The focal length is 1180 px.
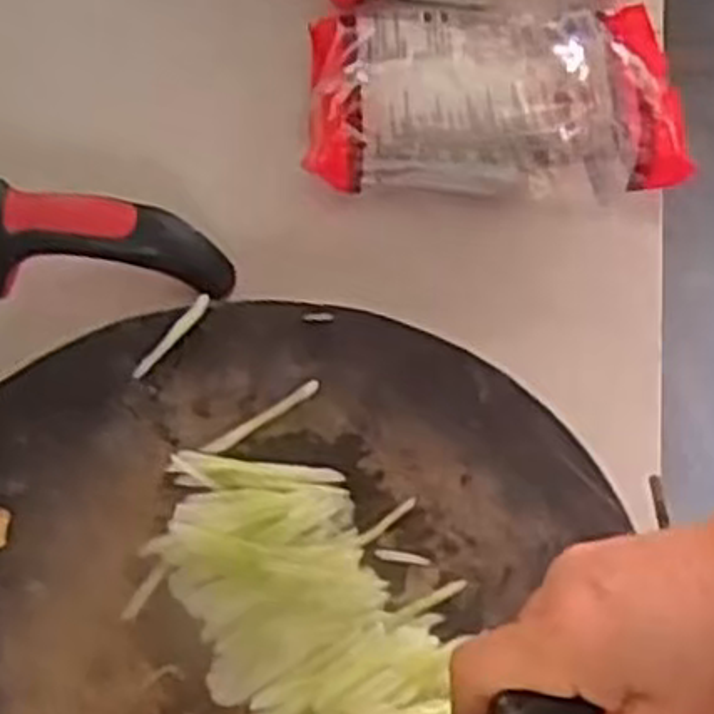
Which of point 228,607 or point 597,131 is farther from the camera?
point 597,131

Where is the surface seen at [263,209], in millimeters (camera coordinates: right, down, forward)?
(-51, -80, 637)

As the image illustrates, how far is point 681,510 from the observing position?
1.315 meters

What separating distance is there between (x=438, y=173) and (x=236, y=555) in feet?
0.867

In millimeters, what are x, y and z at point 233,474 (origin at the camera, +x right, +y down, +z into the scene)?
(-53, 50, 505)

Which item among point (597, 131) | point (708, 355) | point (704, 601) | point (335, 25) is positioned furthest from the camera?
point (708, 355)

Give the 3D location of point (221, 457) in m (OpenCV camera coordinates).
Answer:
(-0.059, 0.044, 0.512)

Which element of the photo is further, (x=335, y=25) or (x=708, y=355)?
(x=708, y=355)

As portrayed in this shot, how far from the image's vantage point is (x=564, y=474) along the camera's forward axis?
0.521m

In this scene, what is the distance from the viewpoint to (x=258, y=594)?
47.7cm

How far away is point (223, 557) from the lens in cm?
47.9

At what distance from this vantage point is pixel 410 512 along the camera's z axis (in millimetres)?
511

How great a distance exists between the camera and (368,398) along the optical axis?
542 millimetres

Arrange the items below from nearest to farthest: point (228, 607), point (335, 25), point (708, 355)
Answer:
point (228, 607)
point (335, 25)
point (708, 355)

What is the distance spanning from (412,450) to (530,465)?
0.174 feet

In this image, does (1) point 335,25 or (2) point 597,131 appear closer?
(2) point 597,131

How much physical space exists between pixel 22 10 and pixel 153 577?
0.399 m

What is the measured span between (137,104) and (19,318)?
155 millimetres

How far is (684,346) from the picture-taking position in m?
1.414

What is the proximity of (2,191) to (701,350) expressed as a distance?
1.024 m

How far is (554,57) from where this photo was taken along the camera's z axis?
659mm

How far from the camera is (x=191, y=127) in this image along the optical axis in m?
0.678

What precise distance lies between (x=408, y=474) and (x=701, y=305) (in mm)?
1019
